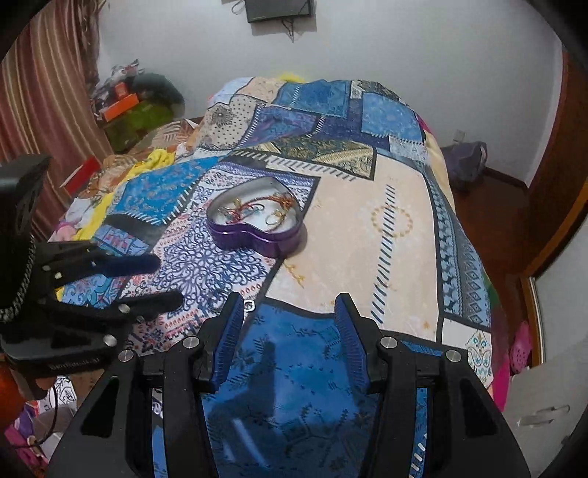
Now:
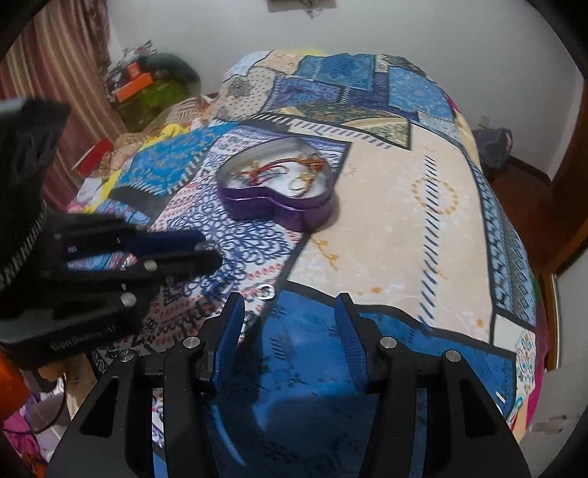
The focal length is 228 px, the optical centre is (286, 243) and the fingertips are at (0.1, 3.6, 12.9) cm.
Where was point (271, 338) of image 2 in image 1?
[254, 340]
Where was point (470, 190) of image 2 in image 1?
[426, 214]
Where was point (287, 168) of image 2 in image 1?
[264, 205]
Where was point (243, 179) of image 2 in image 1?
[228, 215]
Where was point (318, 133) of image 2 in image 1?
[292, 169]
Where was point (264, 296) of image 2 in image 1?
[248, 309]
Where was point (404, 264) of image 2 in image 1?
[360, 281]
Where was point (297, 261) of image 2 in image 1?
[272, 282]
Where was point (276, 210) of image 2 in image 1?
[255, 241]
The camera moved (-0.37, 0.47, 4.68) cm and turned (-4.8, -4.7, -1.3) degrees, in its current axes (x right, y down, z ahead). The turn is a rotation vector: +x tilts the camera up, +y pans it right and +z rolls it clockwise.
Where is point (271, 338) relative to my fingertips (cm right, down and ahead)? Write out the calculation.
Match in image 1: (254, 340)
Lens distortion: too large to triangulate
Depth ≈ 12.2 cm
Right of the camera ≈ -0.9 cm
Down from the camera ≈ 5.5 cm
From the fingertips = (right, down, depth) - fingertips = (-0.9, 5.5, 12.2) - (0.1, 3.6, 12.9) = (-1.0, 1.9, -0.7) cm
Would the fingertips close on that exact spot? maybe
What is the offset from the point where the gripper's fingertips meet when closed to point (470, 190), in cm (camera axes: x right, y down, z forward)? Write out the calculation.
Match in image 1: (426, 214)
Lens distortion: too large to triangulate
Depth ≈ 19.0 cm
Right of the camera ≈ 21.0 cm
Down from the camera ≈ -6.0 cm
From the fingertips = (right, down, depth) - fingertips = (21.0, -6.0, 19.0) - (0.1, 3.6, 12.9) = (20.9, -9.6, 6.1) cm
Would the fingertips close on that exact spot? no
